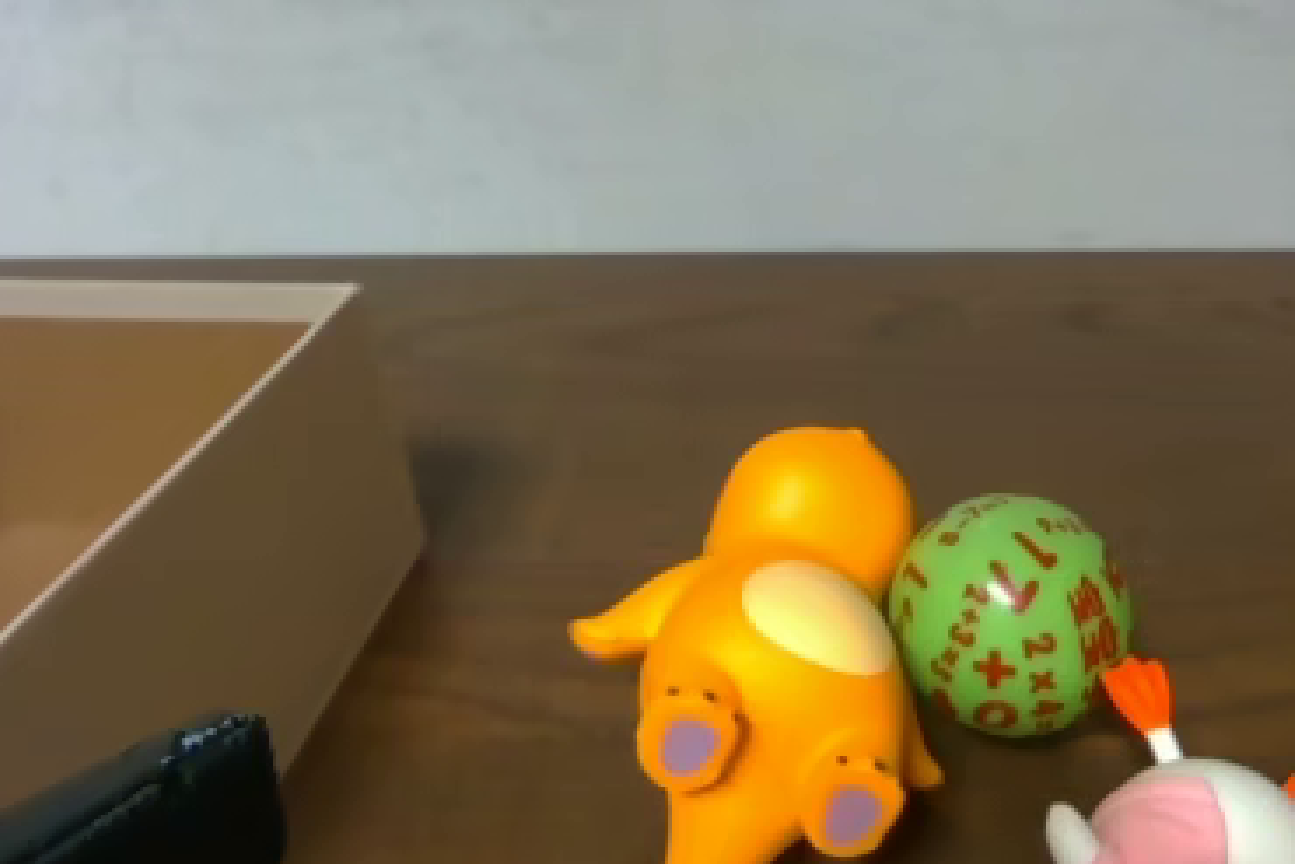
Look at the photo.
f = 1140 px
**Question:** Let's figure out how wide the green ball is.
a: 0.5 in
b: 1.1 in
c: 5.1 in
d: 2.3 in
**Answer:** d: 2.3 in

